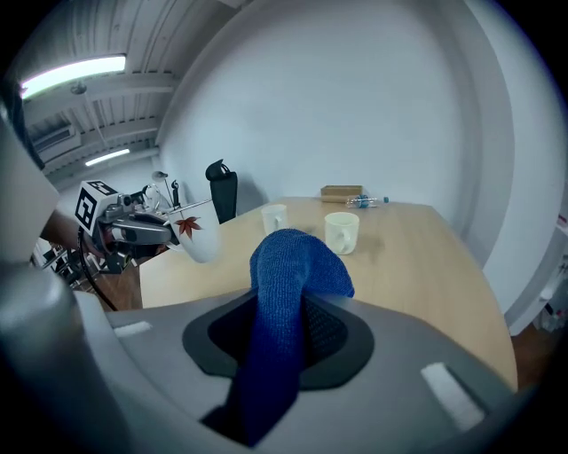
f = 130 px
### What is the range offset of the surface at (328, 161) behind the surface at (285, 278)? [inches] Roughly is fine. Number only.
27

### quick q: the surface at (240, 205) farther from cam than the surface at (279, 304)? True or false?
true

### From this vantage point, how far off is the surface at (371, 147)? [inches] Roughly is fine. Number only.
23

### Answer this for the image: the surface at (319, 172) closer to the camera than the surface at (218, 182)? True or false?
true

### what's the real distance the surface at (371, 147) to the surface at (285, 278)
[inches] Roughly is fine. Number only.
33

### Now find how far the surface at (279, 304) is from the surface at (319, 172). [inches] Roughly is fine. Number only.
35

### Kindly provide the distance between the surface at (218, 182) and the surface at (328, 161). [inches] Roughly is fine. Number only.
38

